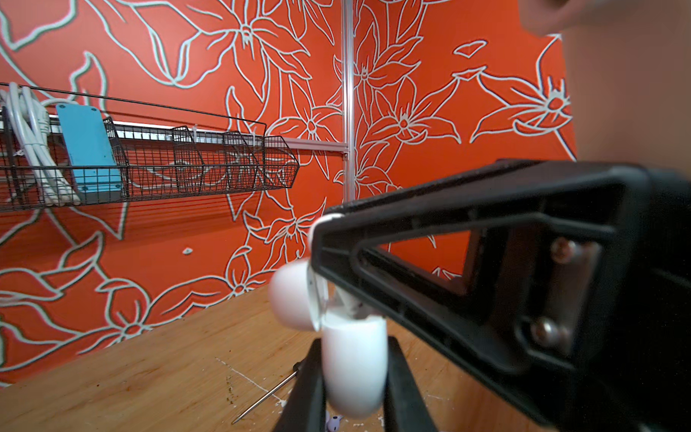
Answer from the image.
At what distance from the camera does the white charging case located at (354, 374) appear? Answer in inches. 2.8 in.
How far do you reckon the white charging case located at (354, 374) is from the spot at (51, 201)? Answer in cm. 50.2 cm.
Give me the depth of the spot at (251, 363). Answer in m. 0.459 m.
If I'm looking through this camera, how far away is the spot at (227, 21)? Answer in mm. 631 mm.
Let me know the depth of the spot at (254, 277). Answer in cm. 77.4 cm.
